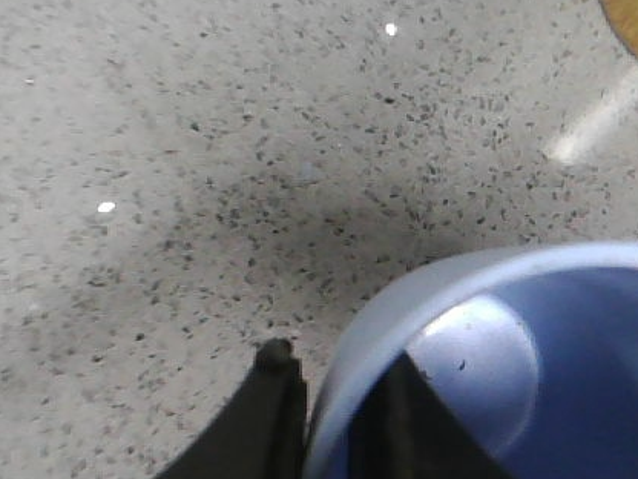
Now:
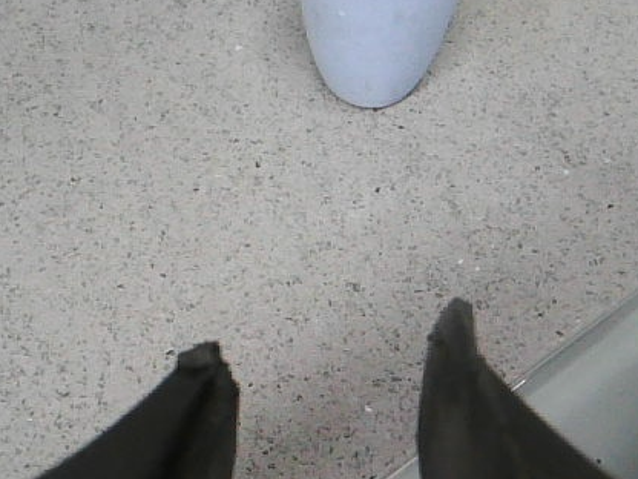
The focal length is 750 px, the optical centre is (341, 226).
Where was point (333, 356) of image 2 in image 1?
out of view
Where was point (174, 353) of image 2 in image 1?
out of view
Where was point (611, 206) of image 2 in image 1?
out of view
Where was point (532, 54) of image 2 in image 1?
out of view
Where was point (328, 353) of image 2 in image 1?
out of view
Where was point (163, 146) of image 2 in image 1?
out of view
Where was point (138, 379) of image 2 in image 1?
out of view
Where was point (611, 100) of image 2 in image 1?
out of view
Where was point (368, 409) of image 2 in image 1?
out of view
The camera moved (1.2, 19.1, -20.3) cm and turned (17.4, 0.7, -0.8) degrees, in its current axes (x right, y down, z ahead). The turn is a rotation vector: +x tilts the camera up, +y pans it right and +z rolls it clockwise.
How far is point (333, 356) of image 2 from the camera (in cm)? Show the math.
Same point in image 1: out of view, so can't triangulate
Estimated depth: about 34.0 cm
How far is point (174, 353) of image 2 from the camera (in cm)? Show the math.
Same point in image 1: out of view, so can't triangulate
Estimated depth: about 34.0 cm
